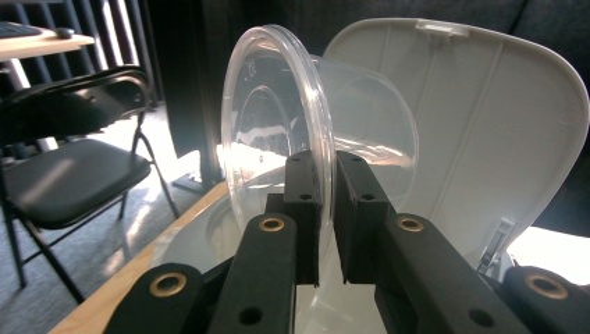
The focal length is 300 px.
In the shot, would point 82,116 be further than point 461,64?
Yes

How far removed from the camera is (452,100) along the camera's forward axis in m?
0.18

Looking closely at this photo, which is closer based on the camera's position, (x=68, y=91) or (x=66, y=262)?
(x=68, y=91)

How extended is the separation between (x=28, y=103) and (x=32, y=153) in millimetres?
1381

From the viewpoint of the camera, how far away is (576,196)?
108.9 centimetres

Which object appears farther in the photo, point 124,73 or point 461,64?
point 124,73

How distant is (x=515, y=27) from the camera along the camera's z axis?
2.987ft

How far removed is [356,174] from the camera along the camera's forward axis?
9.2cm

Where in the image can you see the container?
(278, 139)

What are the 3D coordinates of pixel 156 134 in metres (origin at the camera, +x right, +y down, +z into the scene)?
(-0.922, -0.222, 2.008)

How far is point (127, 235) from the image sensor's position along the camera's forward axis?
1283 millimetres

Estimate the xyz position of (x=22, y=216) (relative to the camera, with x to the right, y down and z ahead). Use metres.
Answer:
(-0.701, 0.126, 0.773)

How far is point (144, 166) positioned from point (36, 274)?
61.0cm

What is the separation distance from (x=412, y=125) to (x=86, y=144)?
120.7 centimetres

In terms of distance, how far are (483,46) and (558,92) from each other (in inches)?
1.68

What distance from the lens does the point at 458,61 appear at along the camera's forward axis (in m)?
0.17

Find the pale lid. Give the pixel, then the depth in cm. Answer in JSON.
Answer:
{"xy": [487, 131], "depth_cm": 17.4}

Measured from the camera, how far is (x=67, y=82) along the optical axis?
2.211ft

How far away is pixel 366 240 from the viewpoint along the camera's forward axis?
0.08 meters
